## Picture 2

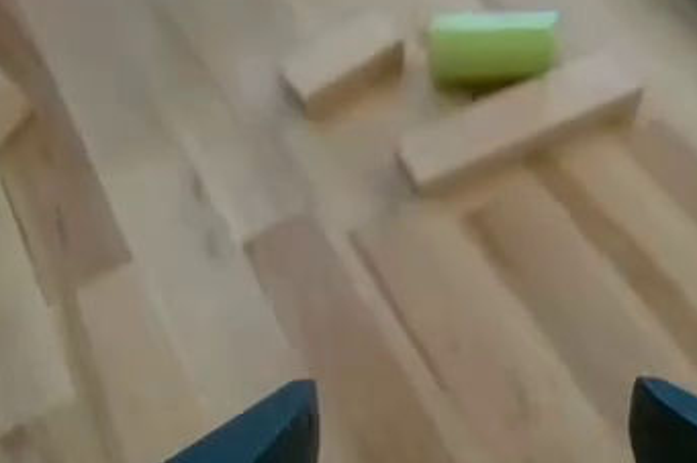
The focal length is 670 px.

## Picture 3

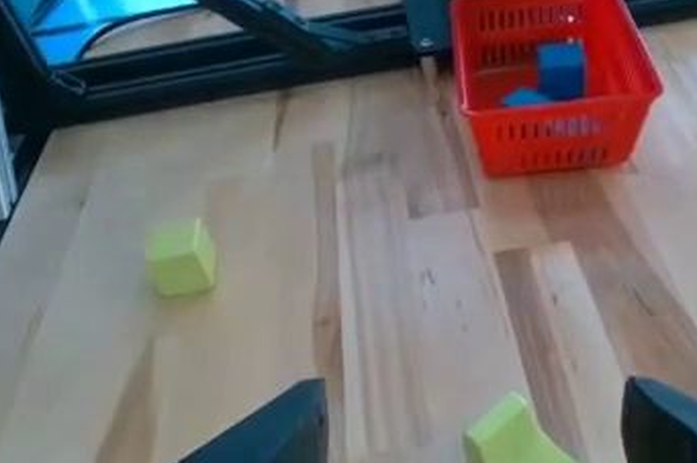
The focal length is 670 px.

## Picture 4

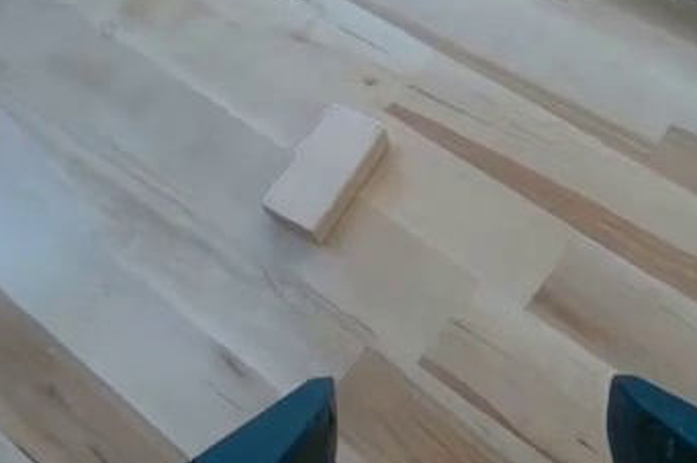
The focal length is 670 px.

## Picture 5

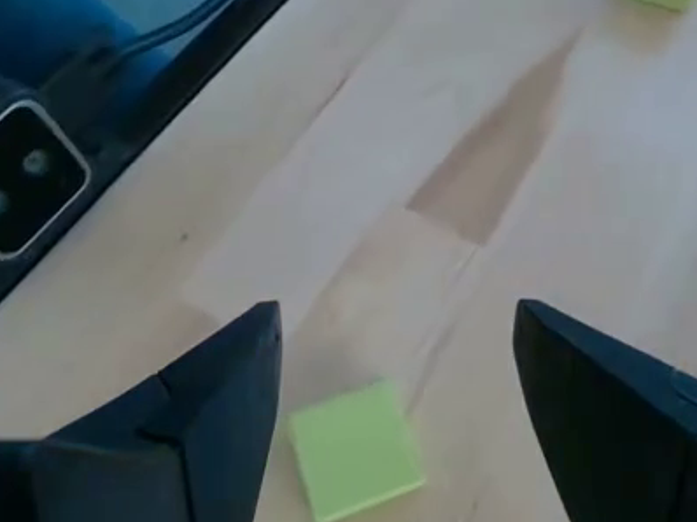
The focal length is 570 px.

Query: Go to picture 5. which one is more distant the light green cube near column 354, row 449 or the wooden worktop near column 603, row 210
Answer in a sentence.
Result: Looking at the light green cube near column 354, row 449 and the wooden worktop near column 603, row 210, the one further back is the wooden worktop.
